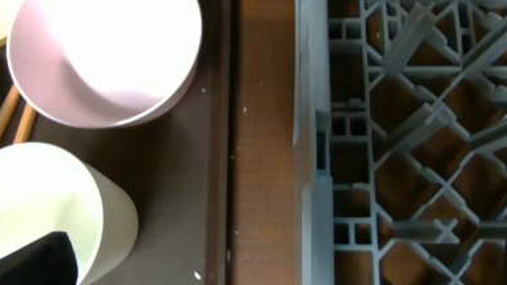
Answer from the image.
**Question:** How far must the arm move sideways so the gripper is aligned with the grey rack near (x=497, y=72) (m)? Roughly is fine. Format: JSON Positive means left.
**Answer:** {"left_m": -0.14}

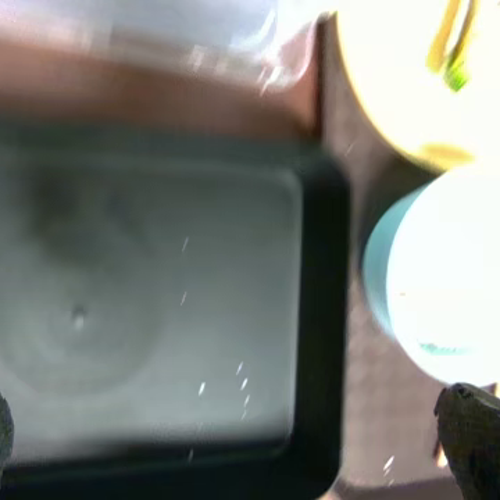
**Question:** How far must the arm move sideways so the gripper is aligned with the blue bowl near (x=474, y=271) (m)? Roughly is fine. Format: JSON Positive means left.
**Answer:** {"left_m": -0.16}

